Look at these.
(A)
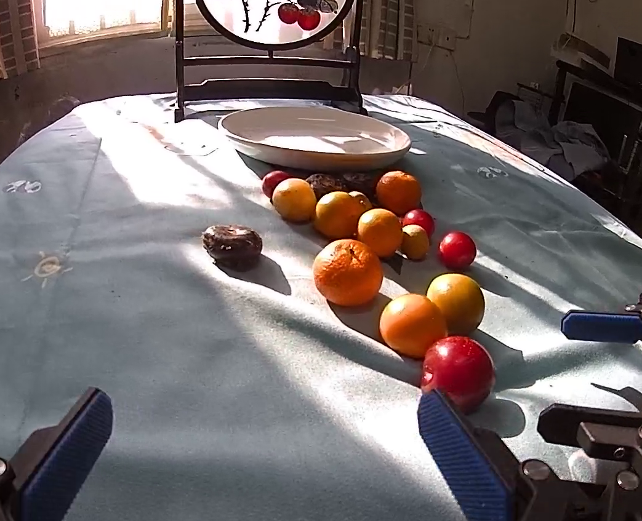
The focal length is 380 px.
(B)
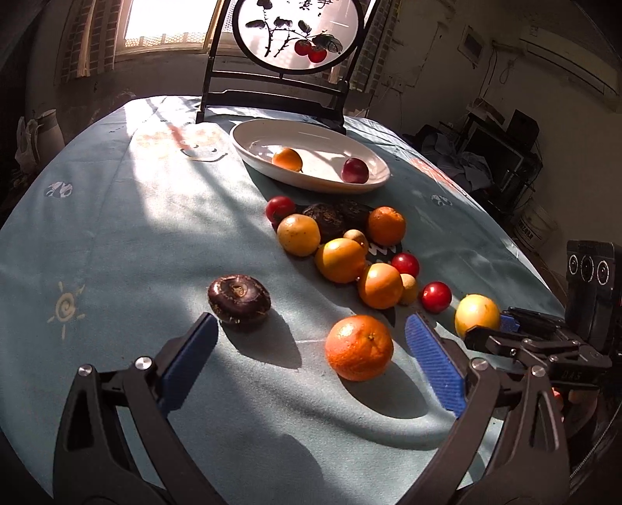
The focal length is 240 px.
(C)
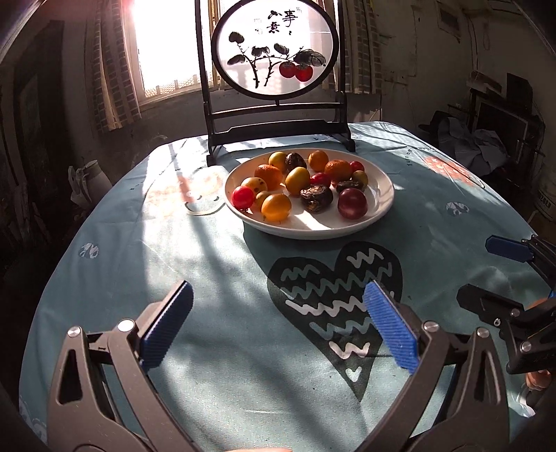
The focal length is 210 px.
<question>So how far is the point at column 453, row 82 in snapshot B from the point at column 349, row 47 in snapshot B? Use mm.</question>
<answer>1296</answer>
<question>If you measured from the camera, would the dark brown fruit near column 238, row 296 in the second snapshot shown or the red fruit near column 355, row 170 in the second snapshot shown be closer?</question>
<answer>dark brown fruit</answer>
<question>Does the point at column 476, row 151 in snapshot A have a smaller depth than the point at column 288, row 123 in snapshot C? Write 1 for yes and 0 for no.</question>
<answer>0</answer>
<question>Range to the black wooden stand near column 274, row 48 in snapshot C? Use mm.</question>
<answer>379</answer>
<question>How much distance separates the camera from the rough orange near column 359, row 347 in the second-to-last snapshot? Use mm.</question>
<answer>129</answer>
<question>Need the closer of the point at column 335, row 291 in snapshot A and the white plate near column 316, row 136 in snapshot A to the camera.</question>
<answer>point at column 335, row 291 in snapshot A</answer>
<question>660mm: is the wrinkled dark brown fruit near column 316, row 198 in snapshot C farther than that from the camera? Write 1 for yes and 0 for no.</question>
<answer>0</answer>
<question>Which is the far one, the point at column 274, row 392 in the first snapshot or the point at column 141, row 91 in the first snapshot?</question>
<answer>point at column 141, row 91 in the first snapshot</answer>
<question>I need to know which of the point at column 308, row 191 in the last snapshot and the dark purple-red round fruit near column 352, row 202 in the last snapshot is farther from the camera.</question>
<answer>point at column 308, row 191 in the last snapshot</answer>
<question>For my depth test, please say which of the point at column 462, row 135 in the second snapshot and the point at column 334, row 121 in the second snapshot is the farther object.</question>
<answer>point at column 462, row 135 in the second snapshot</answer>
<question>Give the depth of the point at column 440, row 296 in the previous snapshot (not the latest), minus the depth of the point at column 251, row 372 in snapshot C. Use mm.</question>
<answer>57</answer>
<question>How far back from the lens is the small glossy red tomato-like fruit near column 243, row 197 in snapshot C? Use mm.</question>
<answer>274</answer>
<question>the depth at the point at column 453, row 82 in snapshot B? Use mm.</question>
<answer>1119</answer>
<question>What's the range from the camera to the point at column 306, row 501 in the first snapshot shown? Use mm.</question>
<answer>126</answer>
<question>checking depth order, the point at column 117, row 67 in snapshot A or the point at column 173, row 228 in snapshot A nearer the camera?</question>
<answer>point at column 173, row 228 in snapshot A</answer>
